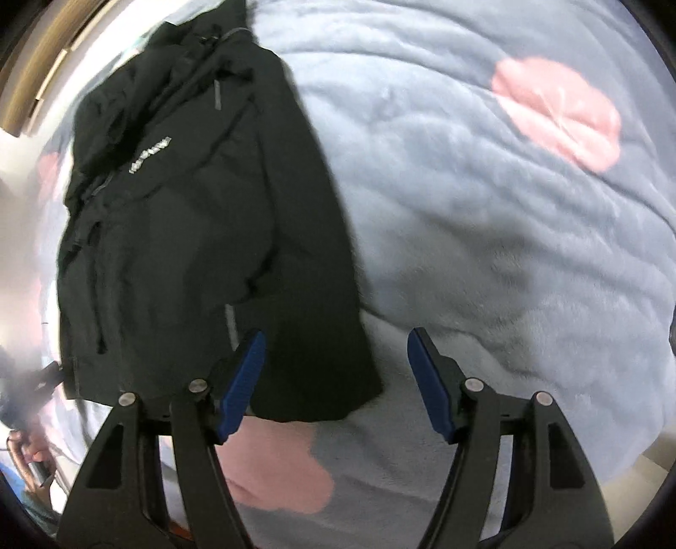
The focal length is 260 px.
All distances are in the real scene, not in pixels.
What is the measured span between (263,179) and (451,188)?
0.140 m

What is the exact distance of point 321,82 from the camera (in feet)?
0.633

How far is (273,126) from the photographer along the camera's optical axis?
7.43 inches

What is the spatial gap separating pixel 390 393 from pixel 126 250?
263mm

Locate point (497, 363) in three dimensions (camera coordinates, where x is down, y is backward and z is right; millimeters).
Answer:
(56, -129, 99)

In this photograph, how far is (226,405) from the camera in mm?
67

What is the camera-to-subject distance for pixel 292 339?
5.92 inches

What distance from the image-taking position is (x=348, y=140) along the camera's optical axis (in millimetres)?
177

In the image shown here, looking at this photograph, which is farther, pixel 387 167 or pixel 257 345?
pixel 387 167

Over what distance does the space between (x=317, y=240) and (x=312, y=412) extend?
0.359 feet

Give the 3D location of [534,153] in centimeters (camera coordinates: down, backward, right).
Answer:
(-8.9, -13.7, 14.9)

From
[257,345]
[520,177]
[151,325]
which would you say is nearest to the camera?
[257,345]

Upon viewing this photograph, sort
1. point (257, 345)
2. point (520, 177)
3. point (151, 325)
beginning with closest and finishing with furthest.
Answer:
point (257, 345) → point (520, 177) → point (151, 325)

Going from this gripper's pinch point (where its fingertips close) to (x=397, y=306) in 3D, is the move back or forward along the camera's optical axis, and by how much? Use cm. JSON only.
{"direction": "forward", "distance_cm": 2.5}

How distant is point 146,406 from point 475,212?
0.648ft

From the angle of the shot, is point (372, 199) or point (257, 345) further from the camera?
point (372, 199)

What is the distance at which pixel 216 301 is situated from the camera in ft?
0.562

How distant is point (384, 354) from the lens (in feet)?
0.487

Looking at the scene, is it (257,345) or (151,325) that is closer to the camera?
(257,345)

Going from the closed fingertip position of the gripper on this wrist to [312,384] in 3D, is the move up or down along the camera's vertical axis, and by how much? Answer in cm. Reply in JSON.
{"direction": "down", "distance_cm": 2.9}

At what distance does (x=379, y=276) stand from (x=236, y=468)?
179mm

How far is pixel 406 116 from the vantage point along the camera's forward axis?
0.171 m

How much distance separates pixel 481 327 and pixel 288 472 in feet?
0.524

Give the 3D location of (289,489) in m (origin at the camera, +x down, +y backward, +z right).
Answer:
(0.151, -0.131, -0.032)

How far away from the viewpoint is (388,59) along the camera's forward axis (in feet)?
0.604

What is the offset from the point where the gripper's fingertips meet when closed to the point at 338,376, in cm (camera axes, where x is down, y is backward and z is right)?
(2.5, -1.4, 0.0)

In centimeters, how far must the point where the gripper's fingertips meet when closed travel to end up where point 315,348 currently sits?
2.4
